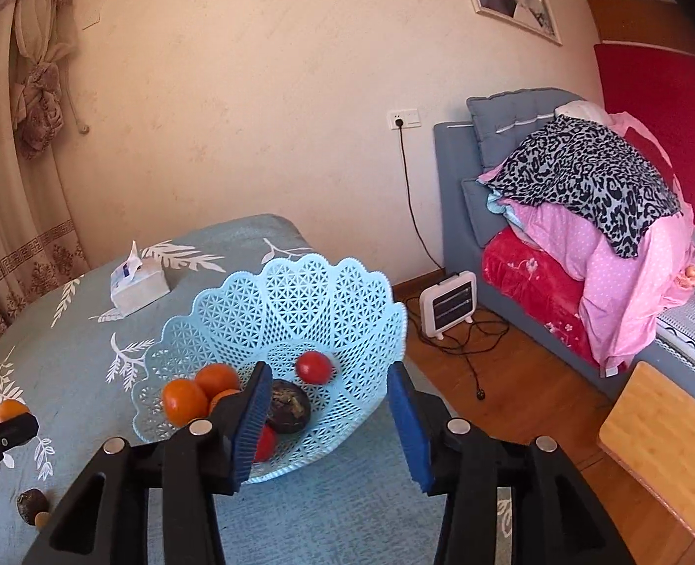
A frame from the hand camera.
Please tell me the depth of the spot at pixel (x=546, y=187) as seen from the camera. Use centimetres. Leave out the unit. 99
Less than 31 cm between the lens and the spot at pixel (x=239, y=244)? No.
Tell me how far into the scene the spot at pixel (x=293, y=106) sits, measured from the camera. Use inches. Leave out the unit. 43
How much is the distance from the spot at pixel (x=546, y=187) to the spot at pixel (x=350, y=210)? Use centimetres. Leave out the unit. 87
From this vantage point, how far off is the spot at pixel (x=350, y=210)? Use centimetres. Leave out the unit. 136
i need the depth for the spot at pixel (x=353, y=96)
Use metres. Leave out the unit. 1.16
